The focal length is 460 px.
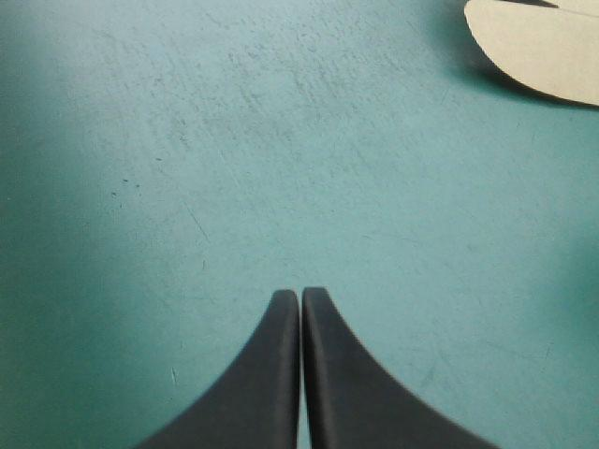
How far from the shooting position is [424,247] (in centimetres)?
32.8

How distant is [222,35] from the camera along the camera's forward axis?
458mm

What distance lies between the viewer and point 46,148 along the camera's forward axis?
0.36 metres

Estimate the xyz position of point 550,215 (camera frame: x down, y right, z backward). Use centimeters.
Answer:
(1.1, 19.2, -35.3)

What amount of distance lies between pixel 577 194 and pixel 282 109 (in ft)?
0.81

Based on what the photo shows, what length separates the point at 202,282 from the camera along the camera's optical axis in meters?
0.30

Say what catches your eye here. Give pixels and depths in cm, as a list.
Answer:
- brown box [547, 48]: 44.4 cm

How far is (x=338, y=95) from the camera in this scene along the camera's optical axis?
0.42 meters

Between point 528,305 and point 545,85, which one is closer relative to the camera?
point 528,305

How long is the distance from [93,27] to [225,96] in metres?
0.16

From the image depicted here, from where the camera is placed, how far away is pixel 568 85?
1.418ft

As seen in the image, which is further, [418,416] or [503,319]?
[503,319]

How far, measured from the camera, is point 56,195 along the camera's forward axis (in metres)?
0.33

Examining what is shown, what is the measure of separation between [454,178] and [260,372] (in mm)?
321

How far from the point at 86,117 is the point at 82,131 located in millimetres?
16

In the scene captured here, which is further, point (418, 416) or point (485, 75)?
point (485, 75)

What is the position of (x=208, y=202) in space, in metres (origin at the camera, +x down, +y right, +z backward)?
(0.001, -0.064, -0.337)

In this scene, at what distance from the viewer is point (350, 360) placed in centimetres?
8.2
